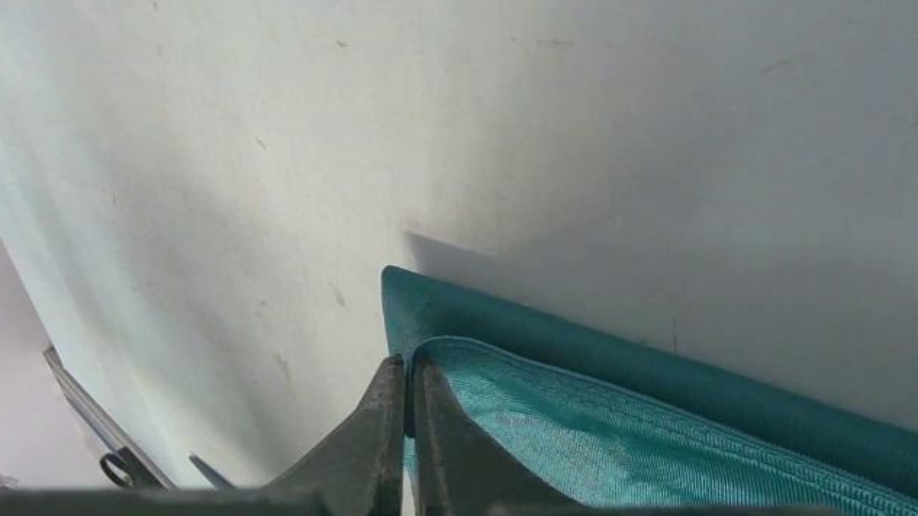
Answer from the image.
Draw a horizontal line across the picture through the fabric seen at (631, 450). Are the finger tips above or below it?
The finger tips appear above the fabric seen at (631, 450) in the picture.
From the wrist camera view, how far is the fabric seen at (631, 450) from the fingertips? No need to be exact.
5 centimetres away.
